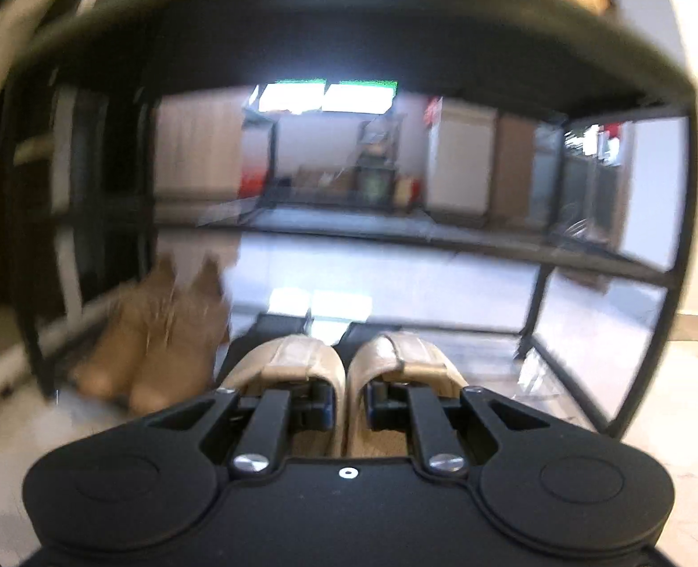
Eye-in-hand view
1. Work out how far the black shoe rack at <533, 307> is from the camera's viewpoint. (in meters) Number only.
0.538
2. What is the depth value of the surface at <518, 185>, in meters? Number only.
2.270
3. Ranking the surface at <560, 397> and the surface at <570, 69> by distance from the camera, which comes out farther?
surface at <560, 397>
